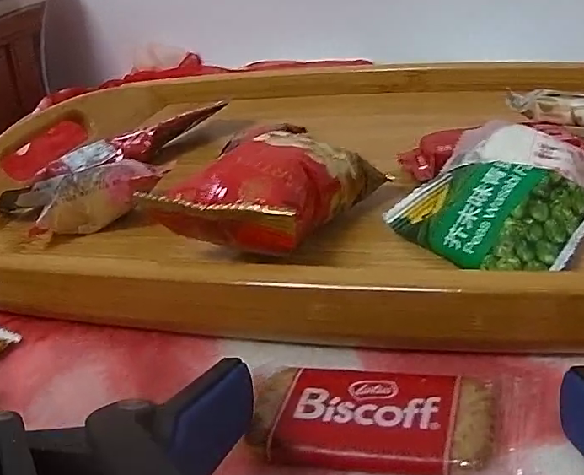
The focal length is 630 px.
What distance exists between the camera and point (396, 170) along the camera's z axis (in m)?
0.280

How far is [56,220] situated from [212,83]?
0.196 meters

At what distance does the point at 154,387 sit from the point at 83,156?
6.53 inches

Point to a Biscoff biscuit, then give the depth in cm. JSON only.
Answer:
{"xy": [372, 424], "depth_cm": 15.3}

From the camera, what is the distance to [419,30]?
1.842 ft

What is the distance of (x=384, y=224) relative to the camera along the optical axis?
0.237 meters

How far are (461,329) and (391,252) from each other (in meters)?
0.055

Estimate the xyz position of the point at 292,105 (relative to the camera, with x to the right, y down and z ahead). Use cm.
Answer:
(-0.1, -8.4, 39.6)

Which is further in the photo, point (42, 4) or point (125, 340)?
point (42, 4)

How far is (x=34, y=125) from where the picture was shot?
0.353m

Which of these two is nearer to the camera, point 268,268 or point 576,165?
point 268,268

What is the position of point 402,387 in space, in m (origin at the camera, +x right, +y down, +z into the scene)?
(0.029, 0.040, 0.163)

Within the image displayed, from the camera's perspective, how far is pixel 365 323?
0.592 feet

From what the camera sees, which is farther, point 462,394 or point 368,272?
point 368,272

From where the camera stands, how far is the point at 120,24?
2.179 ft

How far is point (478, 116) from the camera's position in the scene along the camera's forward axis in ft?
1.087

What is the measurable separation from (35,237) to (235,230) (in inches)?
5.16

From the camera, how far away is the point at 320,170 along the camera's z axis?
0.726 feet
